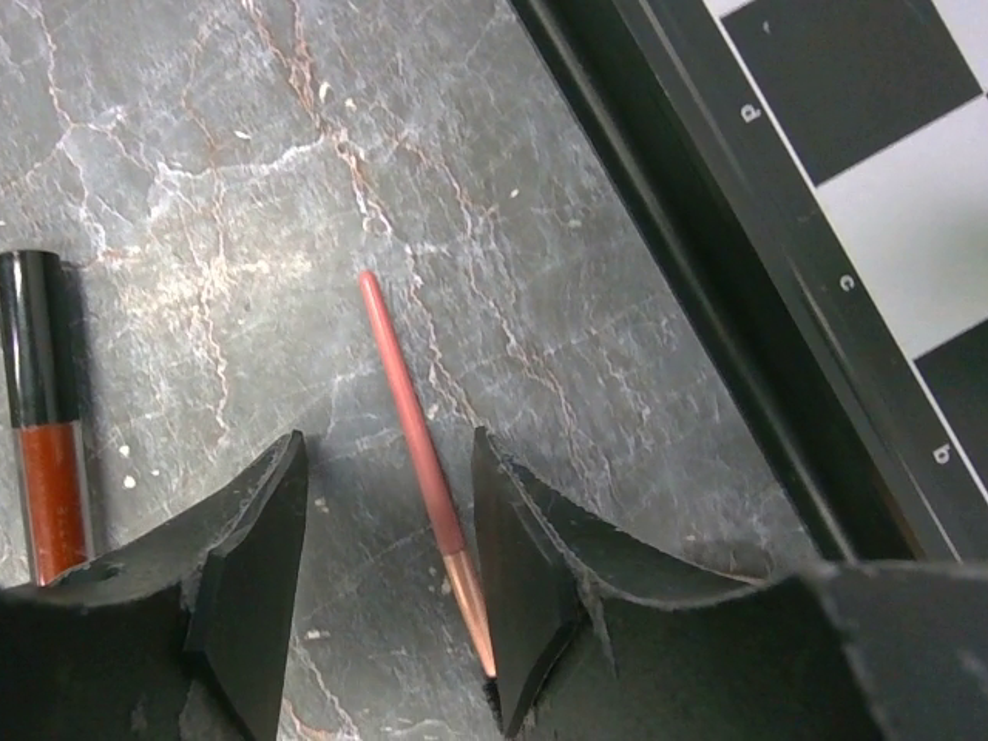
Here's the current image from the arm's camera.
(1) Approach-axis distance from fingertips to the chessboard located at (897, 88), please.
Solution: That'd be 3.4 centimeters.
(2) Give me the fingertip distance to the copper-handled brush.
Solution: Around 3.7 centimeters to the copper-handled brush.
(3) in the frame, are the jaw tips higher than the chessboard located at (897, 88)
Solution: No.
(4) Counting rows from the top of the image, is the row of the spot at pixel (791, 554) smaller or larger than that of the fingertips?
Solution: The row number is larger for the spot at pixel (791, 554).
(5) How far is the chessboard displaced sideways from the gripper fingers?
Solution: 9.2 centimeters to the right to line up with the chessboard.
